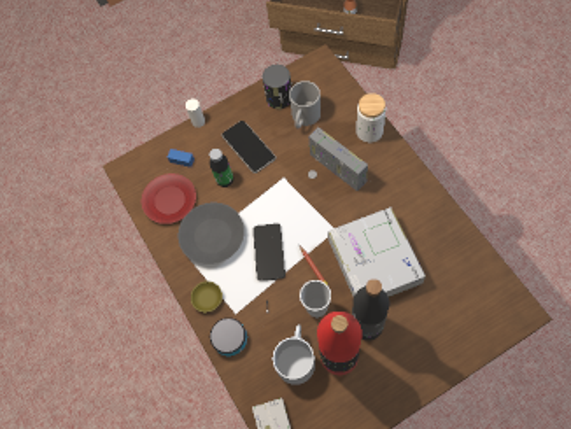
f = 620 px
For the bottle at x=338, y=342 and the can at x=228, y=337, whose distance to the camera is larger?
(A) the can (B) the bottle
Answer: (A) the can
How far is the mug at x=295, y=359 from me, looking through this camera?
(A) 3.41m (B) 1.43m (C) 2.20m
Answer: (B) 1.43m
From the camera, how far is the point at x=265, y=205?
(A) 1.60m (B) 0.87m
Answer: (A) 1.60m
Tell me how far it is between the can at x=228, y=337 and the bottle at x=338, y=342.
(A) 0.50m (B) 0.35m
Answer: (B) 0.35m
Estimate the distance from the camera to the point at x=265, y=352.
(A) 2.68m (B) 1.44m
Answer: (B) 1.44m
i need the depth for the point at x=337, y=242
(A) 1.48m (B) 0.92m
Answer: (A) 1.48m
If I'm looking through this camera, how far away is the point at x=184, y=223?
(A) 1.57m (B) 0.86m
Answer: (A) 1.57m
